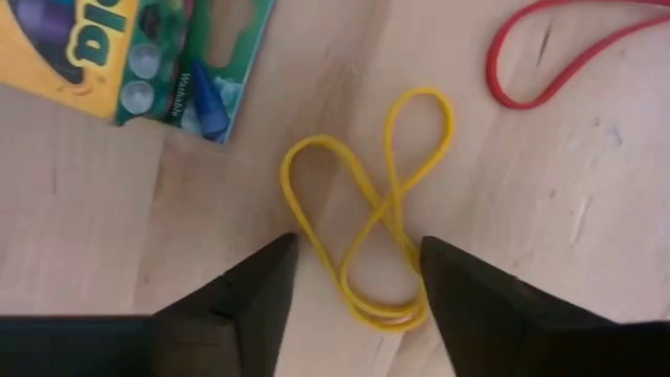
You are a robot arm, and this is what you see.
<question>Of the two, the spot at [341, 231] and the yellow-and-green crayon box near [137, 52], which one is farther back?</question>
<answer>The spot at [341, 231].</answer>
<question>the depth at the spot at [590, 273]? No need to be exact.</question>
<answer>11 centimetres.</answer>
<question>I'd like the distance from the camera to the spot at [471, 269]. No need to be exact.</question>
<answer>8 centimetres.</answer>
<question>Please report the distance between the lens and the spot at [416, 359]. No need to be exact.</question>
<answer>12 centimetres.</answer>
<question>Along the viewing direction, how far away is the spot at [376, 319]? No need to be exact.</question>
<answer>11 centimetres.</answer>
